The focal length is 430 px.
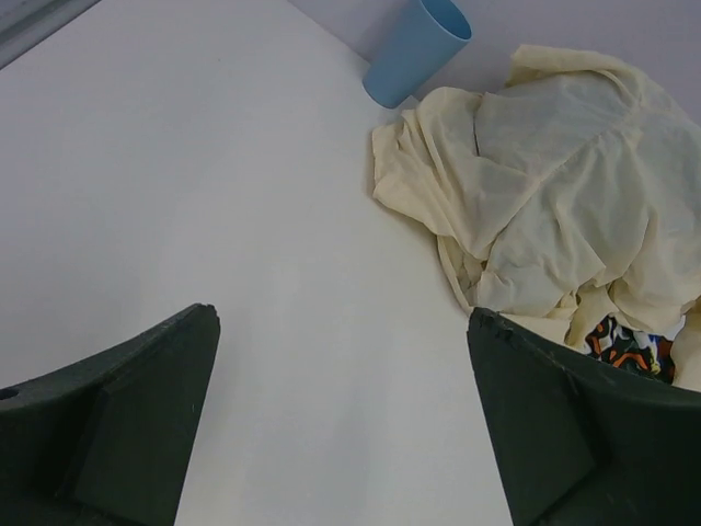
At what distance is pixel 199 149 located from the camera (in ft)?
1.220

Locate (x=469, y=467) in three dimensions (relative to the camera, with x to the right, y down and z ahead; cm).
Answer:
(10.4, 17.9, 37.9)

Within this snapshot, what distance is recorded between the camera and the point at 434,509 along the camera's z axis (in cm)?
34.1

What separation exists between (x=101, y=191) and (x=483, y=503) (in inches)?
15.70

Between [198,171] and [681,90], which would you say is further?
[681,90]

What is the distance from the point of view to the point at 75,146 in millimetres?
312

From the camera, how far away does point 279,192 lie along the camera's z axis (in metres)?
0.400

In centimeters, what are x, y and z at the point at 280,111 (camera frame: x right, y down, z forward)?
(-7.4, -16.2, 45.0)

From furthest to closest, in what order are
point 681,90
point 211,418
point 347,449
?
point 681,90 → point 347,449 → point 211,418

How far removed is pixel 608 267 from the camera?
0.425 m

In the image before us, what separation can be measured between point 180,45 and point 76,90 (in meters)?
0.122

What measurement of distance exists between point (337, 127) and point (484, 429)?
1.160 ft

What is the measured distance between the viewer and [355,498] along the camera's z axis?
31.0 centimetres

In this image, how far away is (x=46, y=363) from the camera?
0.807 ft

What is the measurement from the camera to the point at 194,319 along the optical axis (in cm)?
12.7

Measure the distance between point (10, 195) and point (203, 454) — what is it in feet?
0.680

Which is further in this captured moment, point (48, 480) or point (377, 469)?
point (377, 469)

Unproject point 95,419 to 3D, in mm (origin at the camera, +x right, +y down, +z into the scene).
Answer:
(-46, 28, 77)

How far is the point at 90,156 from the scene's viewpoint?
316 mm

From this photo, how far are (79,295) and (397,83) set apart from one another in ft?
1.395

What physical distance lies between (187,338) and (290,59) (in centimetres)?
45.8

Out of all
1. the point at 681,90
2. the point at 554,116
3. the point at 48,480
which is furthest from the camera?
the point at 681,90

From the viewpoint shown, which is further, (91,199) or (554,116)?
(554,116)
